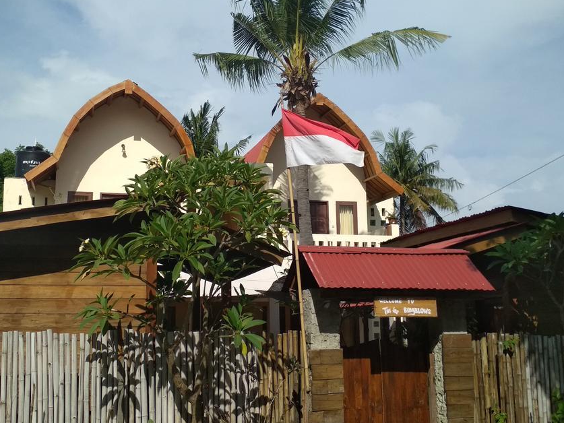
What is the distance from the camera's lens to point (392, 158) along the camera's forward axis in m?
38.1

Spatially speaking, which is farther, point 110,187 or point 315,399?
point 110,187

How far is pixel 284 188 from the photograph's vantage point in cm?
2016

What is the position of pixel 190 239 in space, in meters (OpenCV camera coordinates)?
(-1.07, 0.33, 7.37)

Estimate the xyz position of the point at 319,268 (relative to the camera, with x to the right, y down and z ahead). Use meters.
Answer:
(0.48, 0.74, 8.34)

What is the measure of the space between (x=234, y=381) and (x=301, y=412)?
96cm

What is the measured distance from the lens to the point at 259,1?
1885 cm

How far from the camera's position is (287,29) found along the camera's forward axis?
1877cm

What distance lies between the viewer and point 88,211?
8.90m

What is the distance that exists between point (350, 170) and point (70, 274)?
43.1 ft

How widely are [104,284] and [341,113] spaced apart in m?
12.0

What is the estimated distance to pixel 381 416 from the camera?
342 inches

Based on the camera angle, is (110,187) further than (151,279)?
Yes

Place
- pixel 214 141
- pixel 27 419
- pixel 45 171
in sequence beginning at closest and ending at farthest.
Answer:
1. pixel 27 419
2. pixel 45 171
3. pixel 214 141

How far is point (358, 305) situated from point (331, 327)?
6981 mm

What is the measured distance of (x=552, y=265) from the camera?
968cm

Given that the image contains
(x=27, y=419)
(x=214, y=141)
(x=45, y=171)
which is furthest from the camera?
(x=214, y=141)

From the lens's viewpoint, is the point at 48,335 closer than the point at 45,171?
Yes

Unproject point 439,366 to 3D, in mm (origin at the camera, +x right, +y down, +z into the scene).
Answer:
(2122, 2106, 8818)

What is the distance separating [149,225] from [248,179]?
1.62m

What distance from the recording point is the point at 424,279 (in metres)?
8.72

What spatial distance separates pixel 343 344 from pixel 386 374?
693 cm

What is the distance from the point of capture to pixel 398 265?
8.90m
